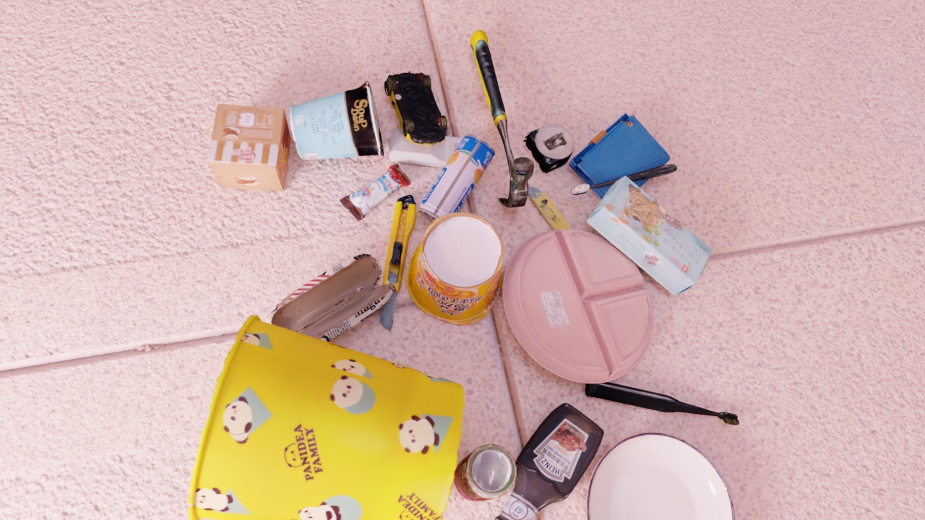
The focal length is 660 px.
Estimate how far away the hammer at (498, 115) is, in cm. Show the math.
Edges: (482, 30), (514, 208)
Real size parallel to the image plane: about 27.3 cm
Size in the image = sqrt((514 - 482)^2 + (208 - 30)^2) = 181 px
Distance from the camera = focal length * real size / size in the image = 660 * 27.3 / 181 = 99.5 cm
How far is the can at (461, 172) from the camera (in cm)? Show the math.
Edges: (482, 140), (431, 220)
Real size parallel to the image plane: about 13.8 cm
Size in the image = sqrt((482 - 431)^2 + (220 - 140)^2) = 95 px
Distance from the camera = focal length * real size / size in the image = 660 * 13.8 / 95 = 95.9 cm
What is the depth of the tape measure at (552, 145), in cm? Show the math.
Edges: (540, 127), (563, 165)
Real size parallel to the image plane: about 6.9 cm
Size in the image = sqrt((563 - 540)^2 + (165 - 127)^2) = 44 px
Distance from the camera = focal length * real size / size in the image = 660 * 6.9 / 44 = 103.5 cm
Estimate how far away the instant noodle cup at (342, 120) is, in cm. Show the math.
Edges: (292, 137), (378, 118)
Real size parallel to the image plane: about 12.8 cm
Size in the image = sqrt((378 - 292)^2 + (137 - 118)^2) = 88 px
Distance from the camera = focal length * real size / size in the image = 660 * 12.8 / 88 = 96.0 cm
